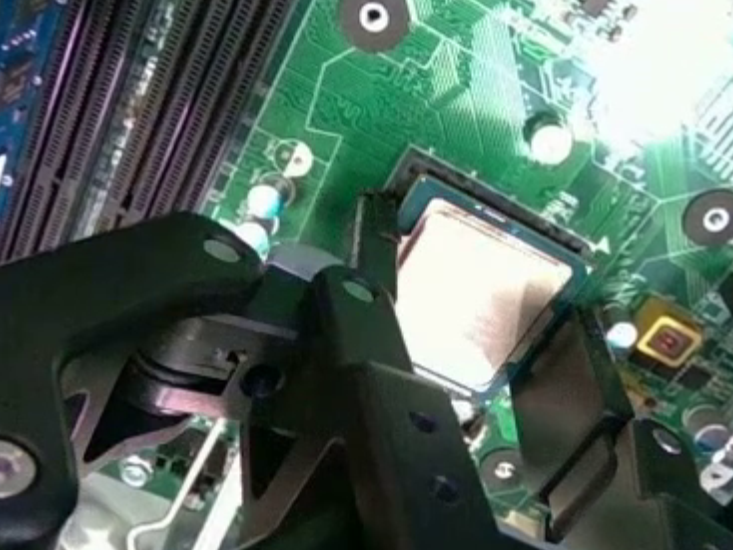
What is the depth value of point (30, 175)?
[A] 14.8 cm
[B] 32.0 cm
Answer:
[A] 14.8 cm
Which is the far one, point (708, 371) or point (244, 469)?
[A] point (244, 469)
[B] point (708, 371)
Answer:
[B] point (708, 371)
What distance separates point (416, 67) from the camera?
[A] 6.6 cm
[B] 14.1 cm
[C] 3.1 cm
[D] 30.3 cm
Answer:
[B] 14.1 cm
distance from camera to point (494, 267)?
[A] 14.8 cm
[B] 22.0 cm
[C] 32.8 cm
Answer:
[A] 14.8 cm
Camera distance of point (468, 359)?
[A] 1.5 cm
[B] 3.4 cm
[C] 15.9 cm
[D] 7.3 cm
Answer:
[C] 15.9 cm
